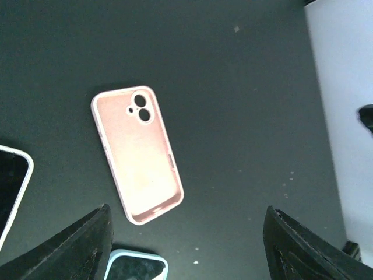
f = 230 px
What's the depth to the pink phone case at pixel (140, 158)?
Approximately 268 millimeters.
Does the hand's line of travel pass the pink phone case at pixel (140, 158) at a distance of 50 millimeters or less? True or false?
False.
